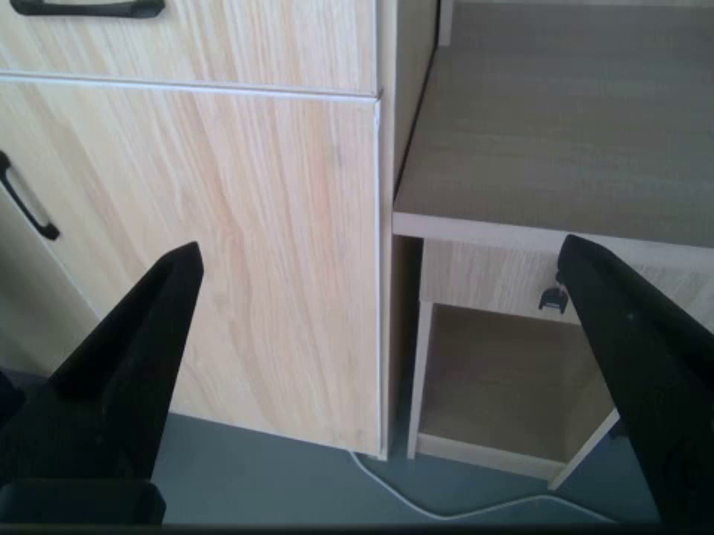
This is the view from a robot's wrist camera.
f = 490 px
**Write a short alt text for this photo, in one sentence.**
Two black gripper fingers in front of light wood-grain furniture with dark handles.

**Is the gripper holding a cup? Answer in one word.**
No

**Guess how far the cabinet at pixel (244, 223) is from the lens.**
0.48 m

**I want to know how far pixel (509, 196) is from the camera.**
0.44 m

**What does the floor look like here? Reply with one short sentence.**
The floor is a plain grey-blue surface with a pale cable lying on it.

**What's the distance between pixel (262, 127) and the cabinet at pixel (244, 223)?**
0.12 m

